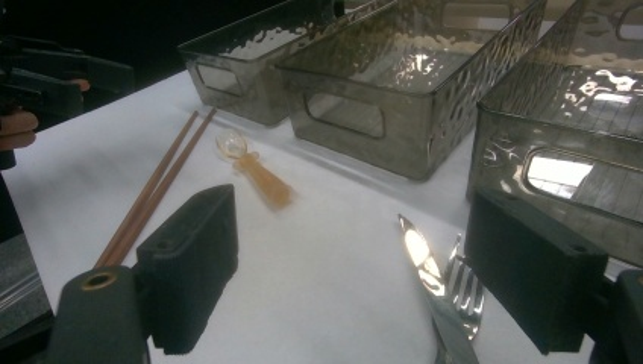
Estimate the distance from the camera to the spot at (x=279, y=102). By my estimate, the spot at (x=279, y=102) is 356 mm from the camera.
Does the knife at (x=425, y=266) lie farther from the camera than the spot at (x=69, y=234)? no
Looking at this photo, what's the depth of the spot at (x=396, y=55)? From the viewpoint of this photo, the spot at (x=396, y=55) is 444 mm away.
